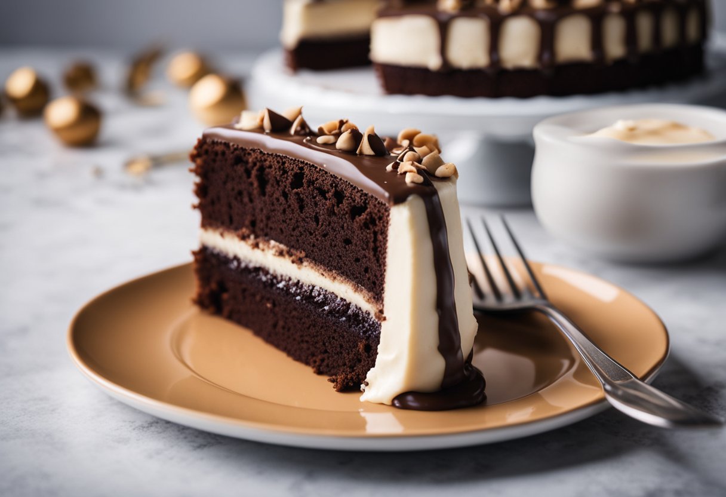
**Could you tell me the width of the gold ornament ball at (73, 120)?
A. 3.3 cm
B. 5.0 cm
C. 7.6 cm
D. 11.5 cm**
A. 3.3 cm

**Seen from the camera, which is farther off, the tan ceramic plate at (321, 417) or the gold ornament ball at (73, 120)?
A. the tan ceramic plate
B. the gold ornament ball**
B. the gold ornament ball

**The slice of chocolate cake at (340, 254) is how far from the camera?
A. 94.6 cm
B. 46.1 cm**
B. 46.1 cm

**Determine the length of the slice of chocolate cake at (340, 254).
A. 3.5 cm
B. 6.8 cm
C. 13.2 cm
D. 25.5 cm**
C. 13.2 cm

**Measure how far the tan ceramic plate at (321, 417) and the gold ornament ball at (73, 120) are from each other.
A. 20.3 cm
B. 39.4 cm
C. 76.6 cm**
B. 39.4 cm

